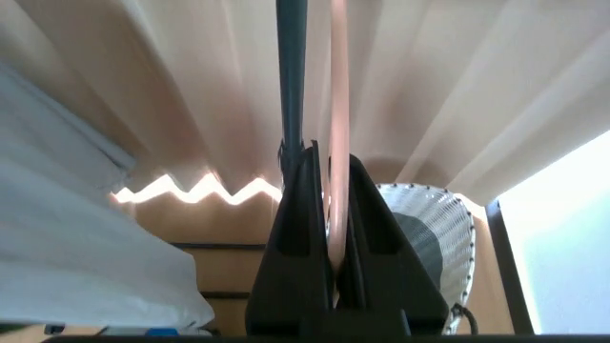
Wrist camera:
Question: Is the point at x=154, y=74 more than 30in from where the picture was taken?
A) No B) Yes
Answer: A

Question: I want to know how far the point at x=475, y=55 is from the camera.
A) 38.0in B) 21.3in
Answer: B

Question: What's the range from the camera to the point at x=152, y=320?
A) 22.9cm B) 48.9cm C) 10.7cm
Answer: B

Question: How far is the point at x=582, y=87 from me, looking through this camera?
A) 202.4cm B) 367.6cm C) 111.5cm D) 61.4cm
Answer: D

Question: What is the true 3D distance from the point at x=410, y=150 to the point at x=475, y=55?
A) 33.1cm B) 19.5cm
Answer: A

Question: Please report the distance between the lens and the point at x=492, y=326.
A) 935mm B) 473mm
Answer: A

